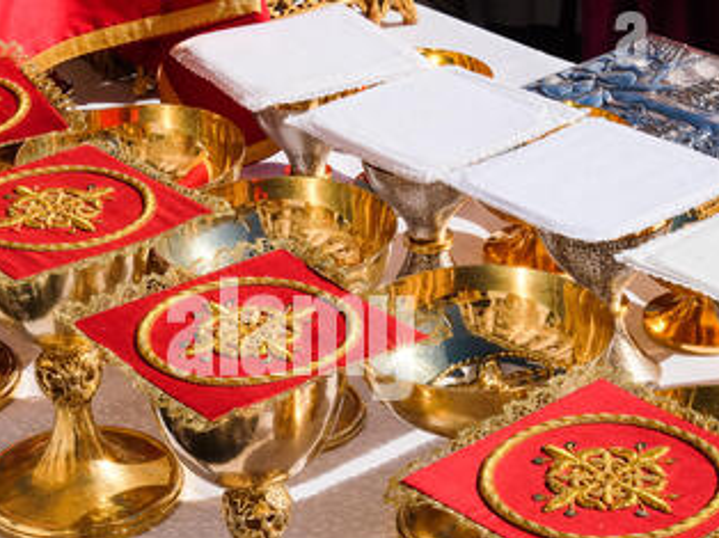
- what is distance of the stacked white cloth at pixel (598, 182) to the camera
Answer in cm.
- 166.2cm
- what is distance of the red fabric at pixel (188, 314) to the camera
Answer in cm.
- 142.1cm
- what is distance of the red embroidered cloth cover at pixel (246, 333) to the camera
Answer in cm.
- 139.5cm
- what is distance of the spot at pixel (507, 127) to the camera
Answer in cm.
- 175.0cm
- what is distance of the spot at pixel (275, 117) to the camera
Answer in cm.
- 185.5cm
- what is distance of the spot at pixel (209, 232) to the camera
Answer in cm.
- 170.2cm
